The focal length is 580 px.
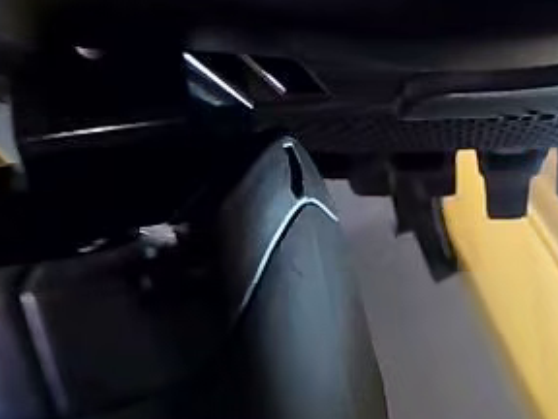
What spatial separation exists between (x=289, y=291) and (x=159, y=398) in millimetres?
16

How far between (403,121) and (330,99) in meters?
0.010

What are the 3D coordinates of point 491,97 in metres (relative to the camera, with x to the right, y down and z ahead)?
(0.024, -0.013, 0.064)

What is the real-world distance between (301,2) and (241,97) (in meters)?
0.022

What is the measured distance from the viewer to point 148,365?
0.154 ft

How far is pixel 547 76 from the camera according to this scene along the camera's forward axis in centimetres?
5.9

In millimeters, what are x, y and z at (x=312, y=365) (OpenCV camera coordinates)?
(3, 16, 60)

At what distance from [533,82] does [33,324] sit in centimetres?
5.2

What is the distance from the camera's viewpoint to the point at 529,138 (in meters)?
0.077

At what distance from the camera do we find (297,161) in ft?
0.224

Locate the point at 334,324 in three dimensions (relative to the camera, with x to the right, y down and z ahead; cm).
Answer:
(0.6, 1.3, 6.6)

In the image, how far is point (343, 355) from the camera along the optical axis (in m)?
0.067

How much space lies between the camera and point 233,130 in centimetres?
6.6

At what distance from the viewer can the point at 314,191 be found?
73 millimetres

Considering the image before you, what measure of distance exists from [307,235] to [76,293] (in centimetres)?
2.6

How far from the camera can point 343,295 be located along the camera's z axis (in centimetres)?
7.3

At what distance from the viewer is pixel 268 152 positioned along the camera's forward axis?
6.1cm

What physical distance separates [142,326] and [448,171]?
0.077m
